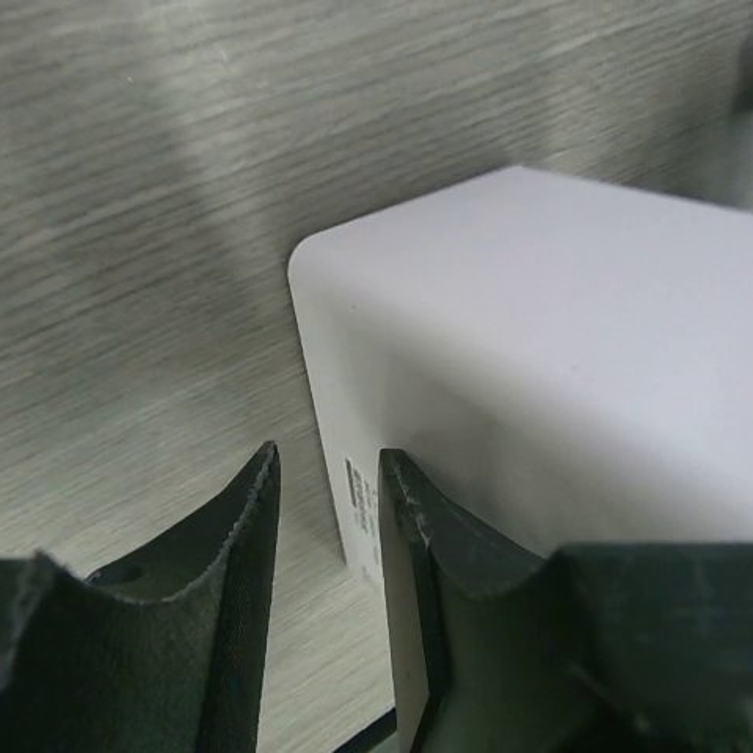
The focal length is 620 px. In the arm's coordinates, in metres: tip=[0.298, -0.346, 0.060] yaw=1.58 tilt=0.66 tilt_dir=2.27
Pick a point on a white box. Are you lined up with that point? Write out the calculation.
White box: pixel (606, 361)
Going straight down, the gripper lands at: (257, 382)
Error right in the picture ≈ 0.020 m
Error up in the picture ≈ 0.042 m
Picture right, in the arm's axes = (cos(yaw), sin(yaw)) = (cos(1.58), sin(1.58)) = (-0.009, 1.000)
Picture up, in the arm's axes = (-sin(yaw), cos(yaw)) = (-1.000, -0.009)
Move = error right × picture right + error up × picture up = 0.020 × (-0.009, 1.000) + 0.042 × (-1.000, -0.009) = (-0.042, 0.020) m
Goal = tip + move = (0.298, -0.346) + (-0.042, 0.020) = (0.256, -0.326) m
Length of the move = √((-0.042)² + 0.020²) = 0.047 m
Lined up (within 0.02 m)? 0.047 ≥ 0.02, so no
